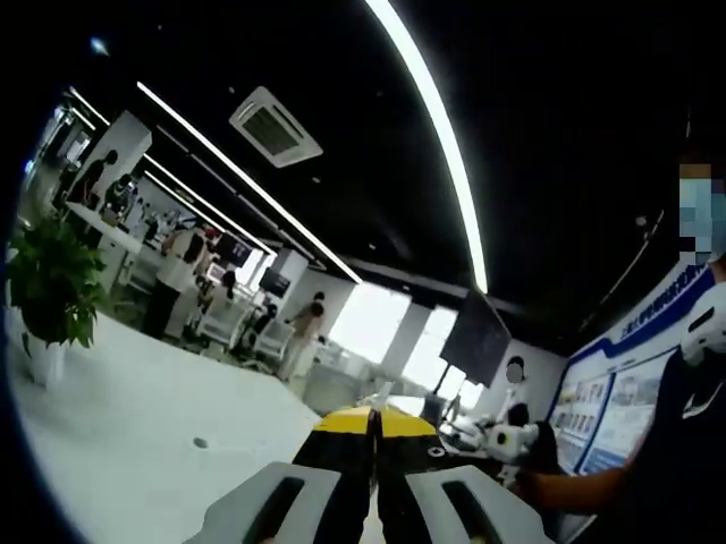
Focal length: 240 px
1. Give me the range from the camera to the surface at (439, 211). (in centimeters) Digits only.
251.8
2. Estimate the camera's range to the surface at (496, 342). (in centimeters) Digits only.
115.3
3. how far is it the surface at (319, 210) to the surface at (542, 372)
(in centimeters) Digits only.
488.8
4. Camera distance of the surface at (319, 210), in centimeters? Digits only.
361.8
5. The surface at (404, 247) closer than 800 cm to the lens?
Yes.
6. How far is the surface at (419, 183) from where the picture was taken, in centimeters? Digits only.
222.2
